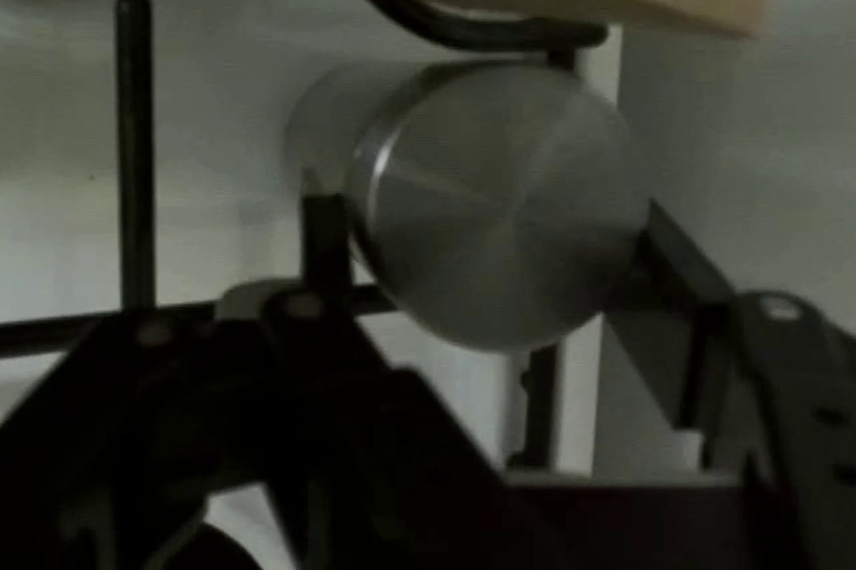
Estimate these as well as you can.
Prompt: I need the width of the round metal lid @ 493,184. I need it in inches.
Response: approximately 1.8 inches

Prompt: I want to know how far the round metal lid @ 493,184 is from the camera. I need it in inches.
Response: approximately 5.8 inches

